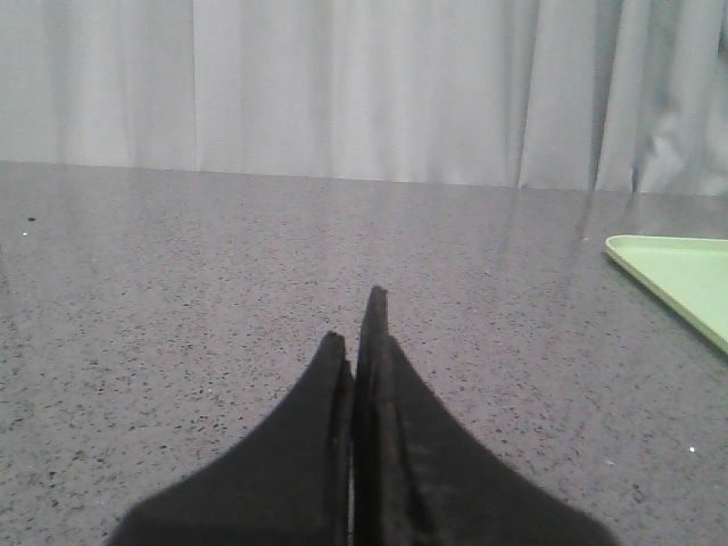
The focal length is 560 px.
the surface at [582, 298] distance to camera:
0.418 m
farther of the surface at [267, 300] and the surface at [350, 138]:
The surface at [350, 138]
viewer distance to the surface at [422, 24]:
0.707 m
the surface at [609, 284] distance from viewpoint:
0.447 m
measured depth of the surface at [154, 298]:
0.384 m
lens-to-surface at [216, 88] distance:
0.725 m
